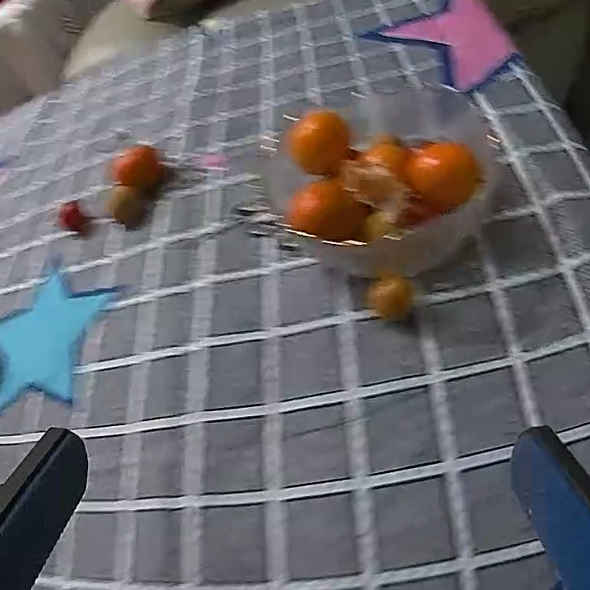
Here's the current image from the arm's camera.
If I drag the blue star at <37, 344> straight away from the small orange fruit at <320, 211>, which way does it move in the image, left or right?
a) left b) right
a

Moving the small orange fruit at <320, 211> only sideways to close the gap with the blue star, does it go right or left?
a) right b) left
b

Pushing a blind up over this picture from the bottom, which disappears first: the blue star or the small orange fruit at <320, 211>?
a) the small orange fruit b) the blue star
b

